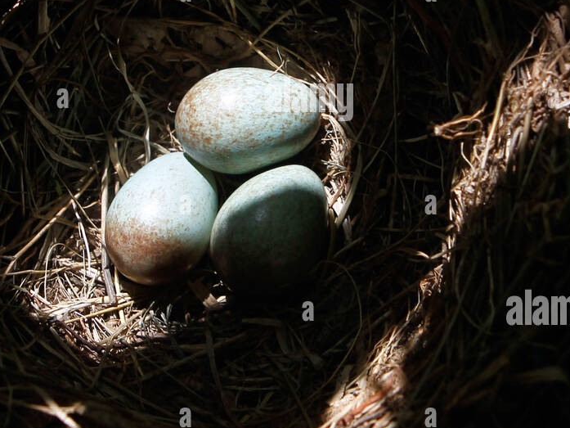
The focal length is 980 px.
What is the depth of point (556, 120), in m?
0.150
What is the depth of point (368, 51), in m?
0.197
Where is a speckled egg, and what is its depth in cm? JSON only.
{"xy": [246, 119], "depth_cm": 18.8}
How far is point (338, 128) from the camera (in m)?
0.202
